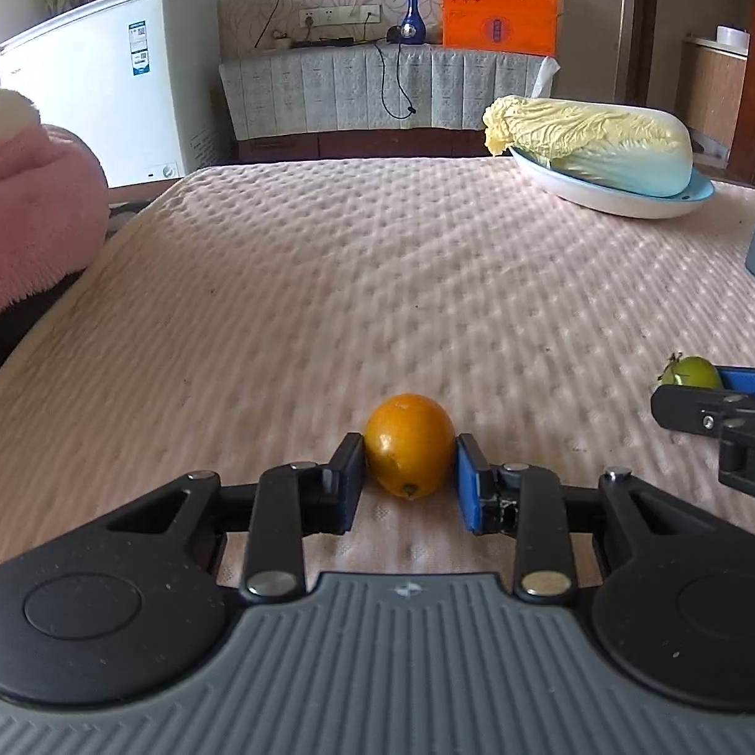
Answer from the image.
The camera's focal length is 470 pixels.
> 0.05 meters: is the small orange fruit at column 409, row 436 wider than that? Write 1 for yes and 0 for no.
0
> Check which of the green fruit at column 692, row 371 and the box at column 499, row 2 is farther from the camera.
Comparing the box at column 499, row 2 and the green fruit at column 692, row 371, the more distant object is the box.
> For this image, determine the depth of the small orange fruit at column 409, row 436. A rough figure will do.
The distance from the camera to the small orange fruit at column 409, row 436 is 0.14 meters.
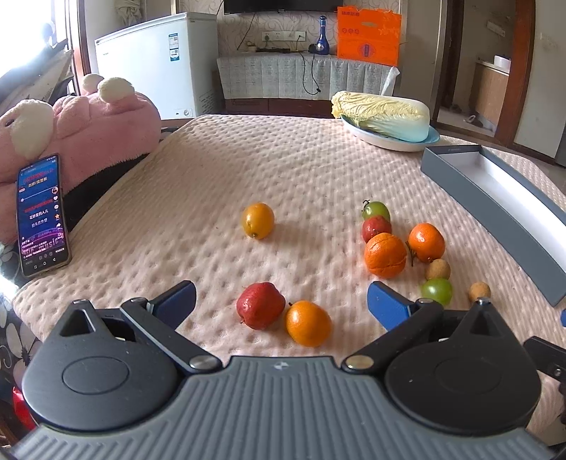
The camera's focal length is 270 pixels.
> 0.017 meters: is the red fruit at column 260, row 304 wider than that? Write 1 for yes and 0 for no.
1
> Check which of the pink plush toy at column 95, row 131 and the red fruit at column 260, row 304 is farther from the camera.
Comparing the red fruit at column 260, row 304 and the pink plush toy at column 95, row 131, the more distant object is the pink plush toy.
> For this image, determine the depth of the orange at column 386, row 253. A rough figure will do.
The distance from the camera to the orange at column 386, row 253 is 0.21 meters.
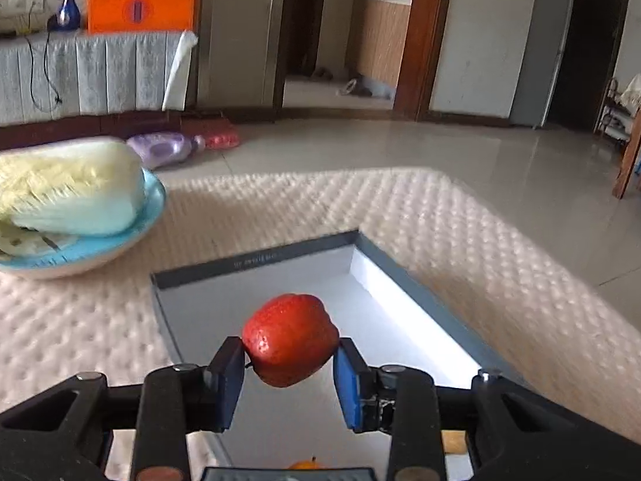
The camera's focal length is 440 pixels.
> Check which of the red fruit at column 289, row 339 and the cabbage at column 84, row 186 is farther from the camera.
Comparing the cabbage at column 84, row 186 and the red fruit at column 289, row 339, the more distant object is the cabbage.
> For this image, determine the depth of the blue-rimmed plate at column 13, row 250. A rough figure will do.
The distance from the camera to the blue-rimmed plate at column 13, row 250 is 0.34 meters.
